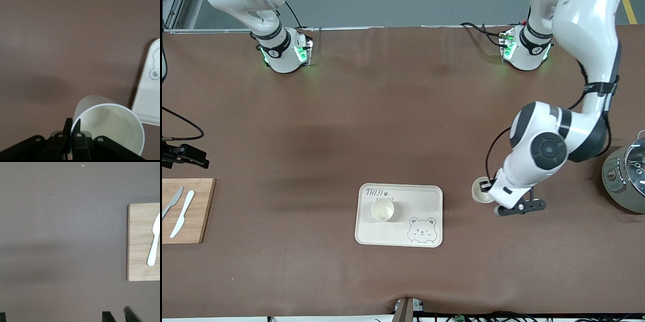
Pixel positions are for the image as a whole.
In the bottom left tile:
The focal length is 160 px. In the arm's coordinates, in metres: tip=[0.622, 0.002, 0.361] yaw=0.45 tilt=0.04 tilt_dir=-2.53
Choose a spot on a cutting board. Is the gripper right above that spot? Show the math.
Cutting board: at (139, 242)
Spot straight below the gripper: (65, 259)
Offset right in the image ≈ 0.231 m
Offset up in the image ≈ 0.053 m
Image right, in the arm's axes = (cos(yaw), sin(yaw)) = (cos(0.45), sin(0.45)) = (0.900, 0.435)
Image up, in the arm's axes = (-sin(yaw), cos(yaw)) = (-0.435, 0.900)
Move = offset right · image right + offset up · image up = 0.231 · (0.900, 0.435) + 0.053 · (-0.435, 0.900) = (0.185, 0.148) m
New position = tip + move = (0.622, 0.002) + (0.185, 0.148) = (0.807, 0.150) m
Length of the move = √(0.185² + 0.148²) = 0.237 m
Lined up (within 0.02 m)? 0.237 ≥ 0.02, so no
